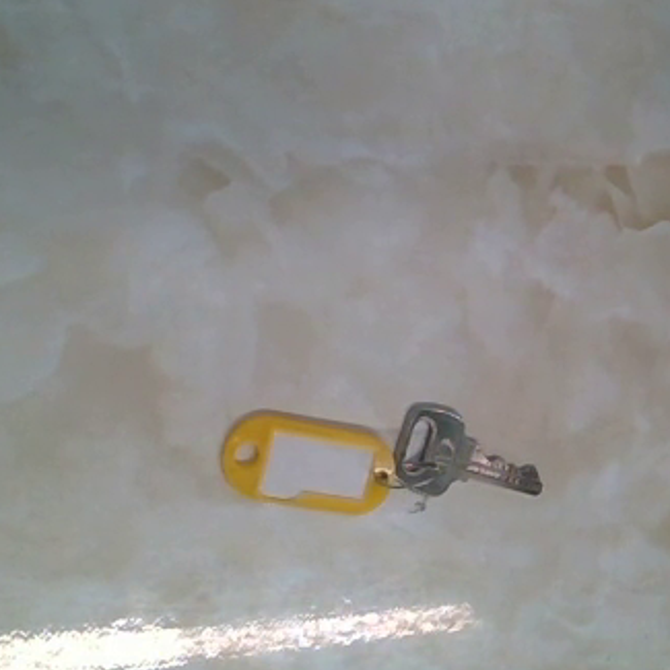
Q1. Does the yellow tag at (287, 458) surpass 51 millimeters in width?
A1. no

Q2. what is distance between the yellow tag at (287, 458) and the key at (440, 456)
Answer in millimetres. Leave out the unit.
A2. 47

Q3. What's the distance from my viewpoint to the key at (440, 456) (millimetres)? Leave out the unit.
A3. 234

